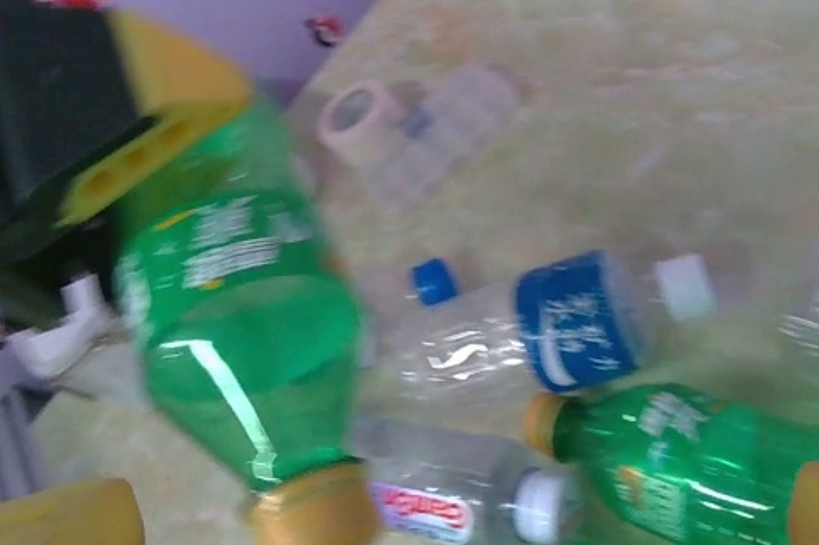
Question: Moving a pointer leftward across the image, is the white-labelled bottle located at column 473, row 494 reached after the green bottle located at column 243, row 318?
Answer: no

Question: Moving a pointer leftward across the image, is the white-labelled bottle located at column 473, row 494 reached after the green bottle located at column 243, row 318?
Answer: no

Question: If a cord tied at the lens exactly reached the green bottle located at column 243, row 318, would it be too short for the white-labelled bottle located at column 473, row 494?
Answer: yes

Question: Would the green bottle located at column 243, row 318 need a longer hook than the white-labelled bottle located at column 473, row 494 to pull it in to the camera?
Answer: no

